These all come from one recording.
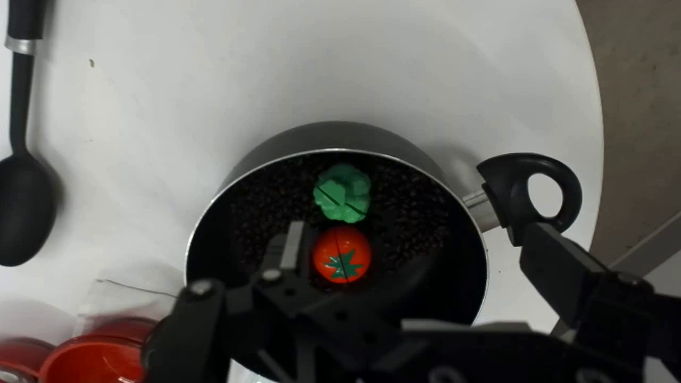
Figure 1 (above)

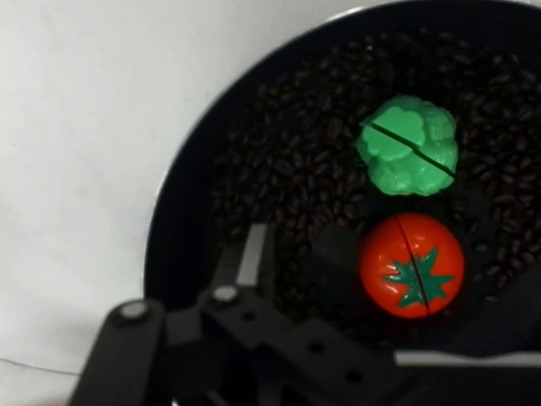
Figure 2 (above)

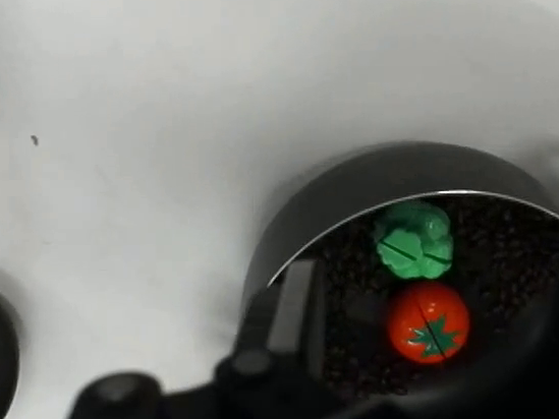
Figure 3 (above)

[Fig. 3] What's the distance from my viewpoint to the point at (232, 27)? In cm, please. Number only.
46.4
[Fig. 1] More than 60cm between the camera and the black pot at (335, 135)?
Nope.
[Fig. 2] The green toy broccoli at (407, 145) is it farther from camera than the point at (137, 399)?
Yep.
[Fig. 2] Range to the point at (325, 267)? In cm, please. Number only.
31.8
